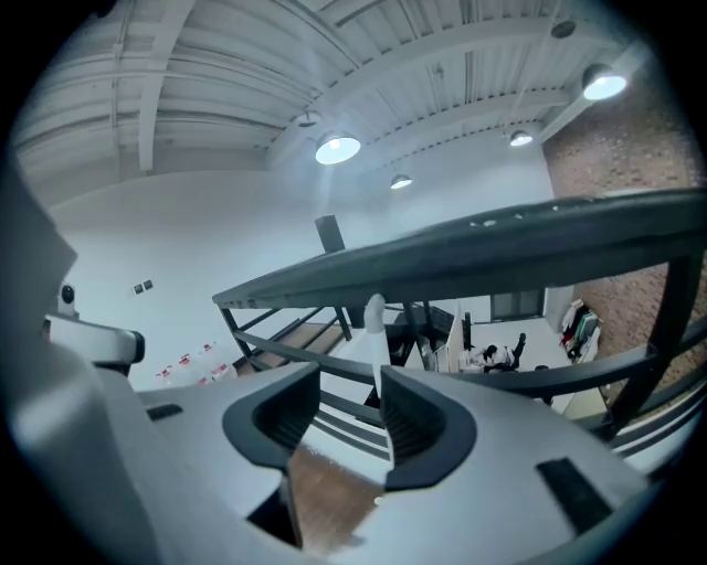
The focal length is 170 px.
What is the distance between the camera and the spot at pixel (x=338, y=126)?
Options: 1.20 m | 2.38 m | 1.69 m
2.38 m
is the spot at pixel (x=361, y=236) nearer to camera compared to the spot at pixel (x=225, y=177)
Options: Yes | No
No
Work out whether the spot at pixel (x=463, y=157) or the spot at pixel (x=212, y=265) is the more distant one.
Options: the spot at pixel (x=212, y=265) | the spot at pixel (x=463, y=157)
the spot at pixel (x=463, y=157)
Measured from the camera, is the spot at pixel (x=425, y=360) farther than the spot at pixel (x=465, y=242)?
Options: No | Yes
Yes
